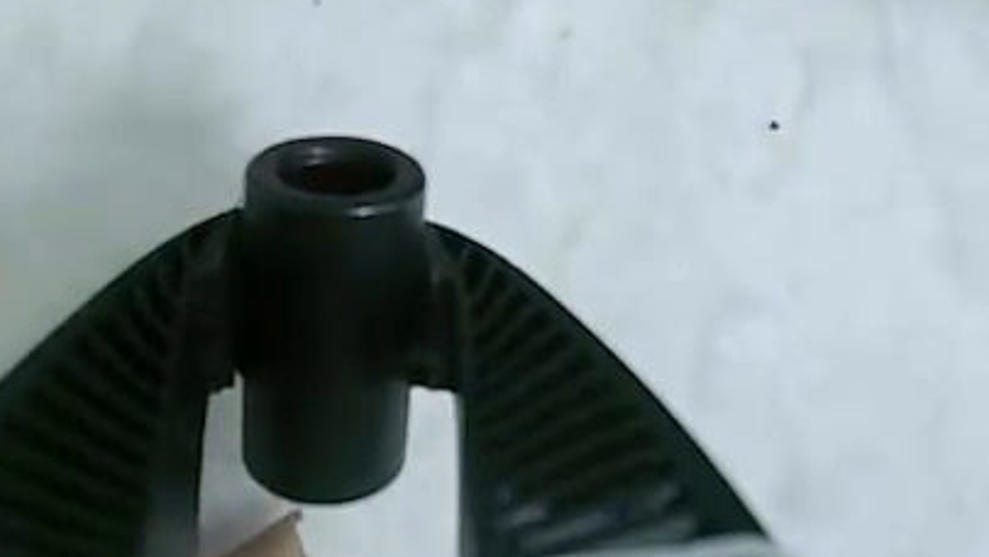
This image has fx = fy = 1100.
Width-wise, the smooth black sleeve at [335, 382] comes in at 25 mm.
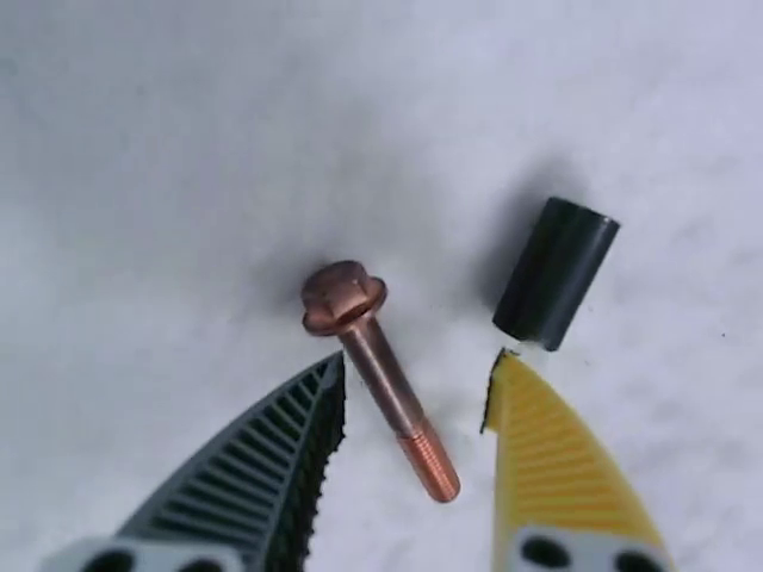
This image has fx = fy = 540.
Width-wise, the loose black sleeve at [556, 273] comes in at 19 mm.
